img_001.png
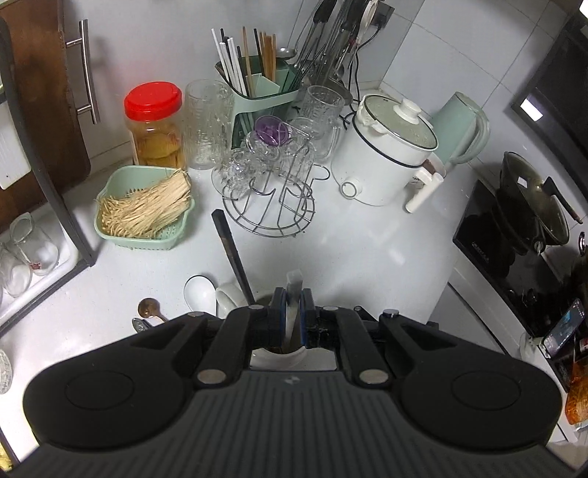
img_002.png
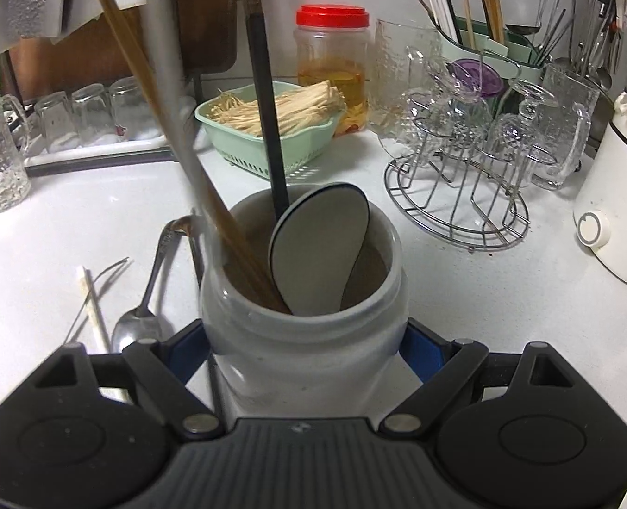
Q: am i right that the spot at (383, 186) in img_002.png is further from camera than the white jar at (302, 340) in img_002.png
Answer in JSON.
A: {"answer": true}
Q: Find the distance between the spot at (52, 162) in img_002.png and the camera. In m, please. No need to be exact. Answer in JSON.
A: {"answer_m": 0.36}
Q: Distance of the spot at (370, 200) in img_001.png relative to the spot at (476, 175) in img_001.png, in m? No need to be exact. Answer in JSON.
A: {"answer_m": 0.68}
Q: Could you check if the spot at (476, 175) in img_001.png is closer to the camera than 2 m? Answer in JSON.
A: {"answer": true}
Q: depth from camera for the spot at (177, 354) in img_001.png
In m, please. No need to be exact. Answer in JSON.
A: {"answer_m": 0.07}
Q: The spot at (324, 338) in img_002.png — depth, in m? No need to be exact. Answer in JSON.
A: {"answer_m": 0.09}
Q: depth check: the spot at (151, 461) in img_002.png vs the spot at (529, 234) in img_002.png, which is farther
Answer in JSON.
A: {"answer": "spot at (529, 234) in img_002.png"}
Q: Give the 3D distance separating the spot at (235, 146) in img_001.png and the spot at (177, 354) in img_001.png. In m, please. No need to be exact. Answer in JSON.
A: {"answer_m": 0.46}
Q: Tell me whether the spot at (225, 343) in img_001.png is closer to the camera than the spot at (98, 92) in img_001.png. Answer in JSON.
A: {"answer": true}
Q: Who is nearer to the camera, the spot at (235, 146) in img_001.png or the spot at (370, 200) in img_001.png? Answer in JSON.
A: {"answer": "spot at (235, 146) in img_001.png"}
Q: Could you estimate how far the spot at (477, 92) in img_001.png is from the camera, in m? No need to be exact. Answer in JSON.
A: {"answer_m": 0.76}
